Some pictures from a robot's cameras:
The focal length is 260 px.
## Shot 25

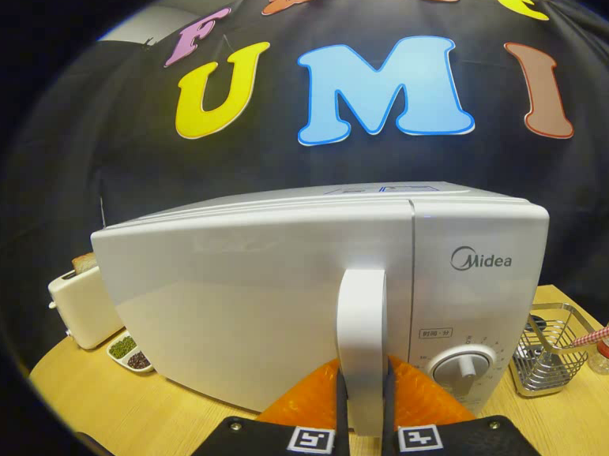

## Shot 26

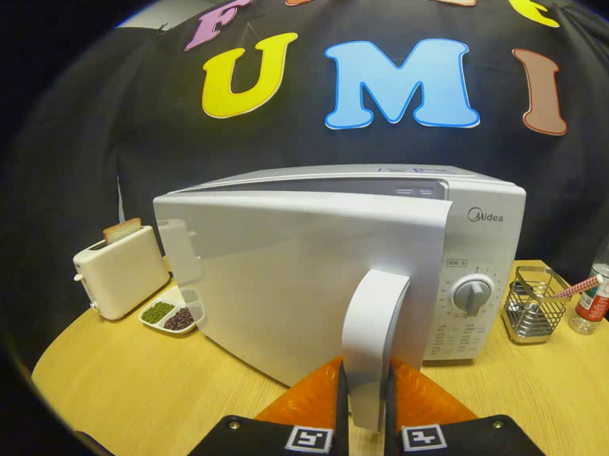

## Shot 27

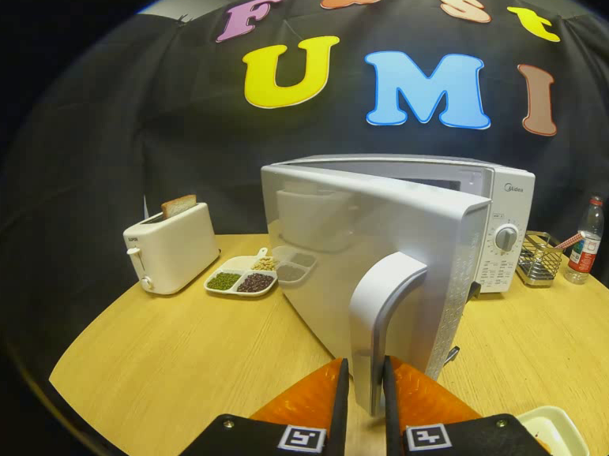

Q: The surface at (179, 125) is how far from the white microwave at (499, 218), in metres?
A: Around 0.980 m
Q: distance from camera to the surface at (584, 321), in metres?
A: Around 0.207 m
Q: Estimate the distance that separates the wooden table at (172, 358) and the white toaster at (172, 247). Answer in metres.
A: Around 0.259 m
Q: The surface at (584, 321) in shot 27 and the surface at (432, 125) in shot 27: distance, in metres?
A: Around 0.660 m
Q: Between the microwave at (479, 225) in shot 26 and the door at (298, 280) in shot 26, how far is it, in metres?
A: Around 0.149 m
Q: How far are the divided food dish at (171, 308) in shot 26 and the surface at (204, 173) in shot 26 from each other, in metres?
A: Around 0.442 m
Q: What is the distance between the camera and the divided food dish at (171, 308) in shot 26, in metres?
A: Around 0.451 m
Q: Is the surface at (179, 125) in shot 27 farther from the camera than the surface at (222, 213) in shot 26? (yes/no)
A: Yes
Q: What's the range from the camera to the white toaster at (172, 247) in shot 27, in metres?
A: Around 0.492 m
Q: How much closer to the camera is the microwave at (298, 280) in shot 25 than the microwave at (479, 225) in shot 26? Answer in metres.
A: 0.044 m
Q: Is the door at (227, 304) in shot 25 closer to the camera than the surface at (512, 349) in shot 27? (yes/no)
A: Yes
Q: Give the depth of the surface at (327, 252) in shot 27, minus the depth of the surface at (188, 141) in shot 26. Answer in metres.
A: -0.489 m
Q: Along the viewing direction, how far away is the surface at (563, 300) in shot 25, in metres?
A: Around 0.275 m
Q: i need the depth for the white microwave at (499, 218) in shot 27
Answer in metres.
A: Around 0.293 m
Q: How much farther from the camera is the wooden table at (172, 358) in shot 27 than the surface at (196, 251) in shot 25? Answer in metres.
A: 0.169 m
